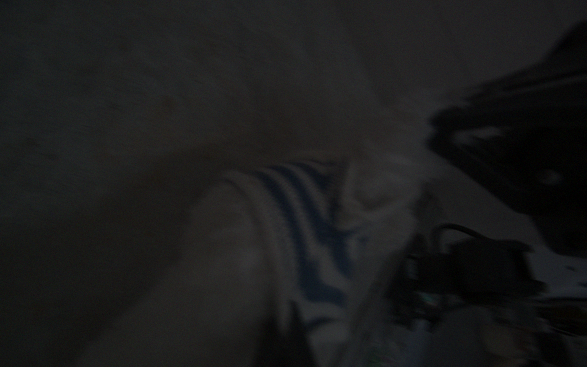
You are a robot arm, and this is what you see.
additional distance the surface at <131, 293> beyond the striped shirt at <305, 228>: 5.4 cm.
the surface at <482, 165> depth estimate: 10.8 cm.
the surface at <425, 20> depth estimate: 49.8 cm.
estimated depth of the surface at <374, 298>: 32.0 cm.
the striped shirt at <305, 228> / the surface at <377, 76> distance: 66.2 cm.
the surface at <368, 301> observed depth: 31.6 cm.
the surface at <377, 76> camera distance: 60.0 cm.
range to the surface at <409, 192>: 11.1 cm.
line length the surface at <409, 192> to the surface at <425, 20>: 61.9 cm.
